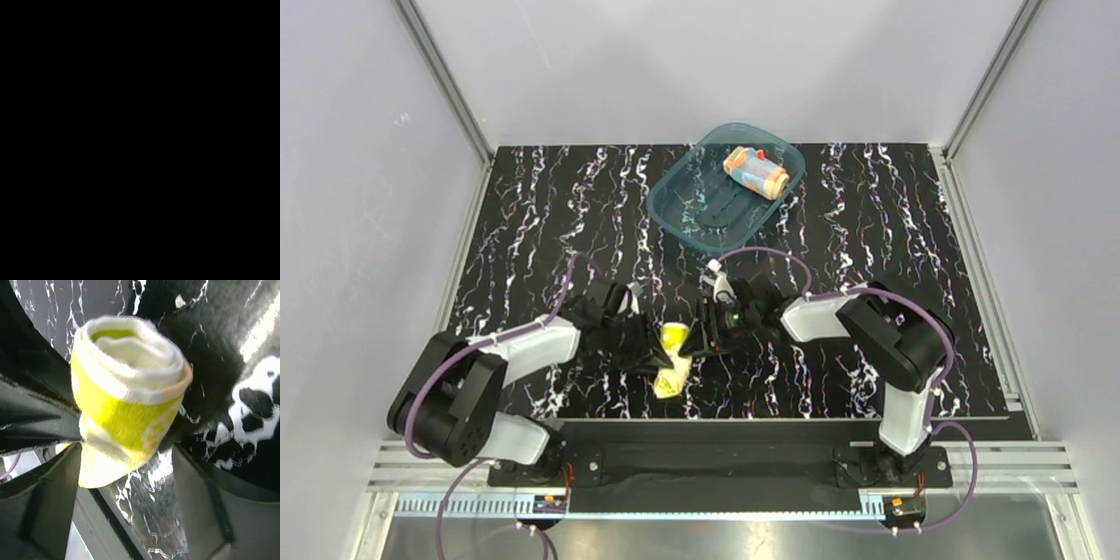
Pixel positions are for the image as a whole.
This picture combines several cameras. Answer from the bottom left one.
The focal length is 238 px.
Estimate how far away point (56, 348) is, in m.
0.247
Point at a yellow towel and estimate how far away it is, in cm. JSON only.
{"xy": [126, 397], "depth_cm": 9.7}
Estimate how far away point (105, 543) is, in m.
0.298
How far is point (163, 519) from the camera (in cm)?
18.7
